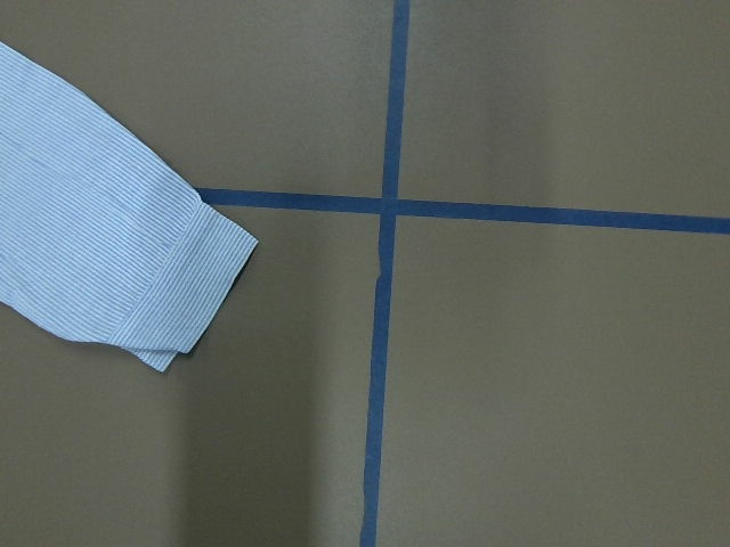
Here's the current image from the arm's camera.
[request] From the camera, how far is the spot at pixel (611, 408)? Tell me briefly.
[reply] Somewhere near 328 millimetres.
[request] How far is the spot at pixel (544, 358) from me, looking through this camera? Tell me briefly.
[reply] About 330 millimetres from the camera.
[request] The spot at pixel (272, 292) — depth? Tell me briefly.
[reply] Roughly 337 millimetres from the viewpoint.
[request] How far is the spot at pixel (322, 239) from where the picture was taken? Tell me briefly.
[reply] Approximately 335 millimetres.
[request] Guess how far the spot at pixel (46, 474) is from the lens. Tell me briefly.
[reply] 339 millimetres from the camera.
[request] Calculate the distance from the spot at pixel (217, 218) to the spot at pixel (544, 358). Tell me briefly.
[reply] That's roughly 224 millimetres.
